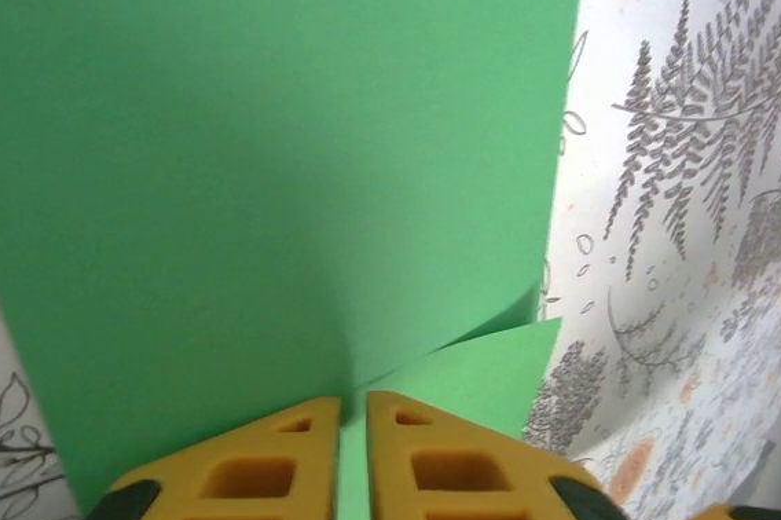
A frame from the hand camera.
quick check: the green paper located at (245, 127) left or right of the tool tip left
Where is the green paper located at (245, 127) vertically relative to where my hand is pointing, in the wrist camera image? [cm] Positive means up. 5.3
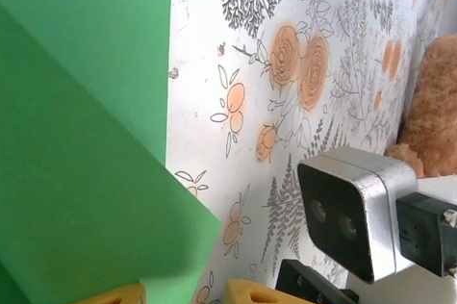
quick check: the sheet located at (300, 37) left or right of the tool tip right
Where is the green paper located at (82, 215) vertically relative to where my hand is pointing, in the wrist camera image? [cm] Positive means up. 2.6
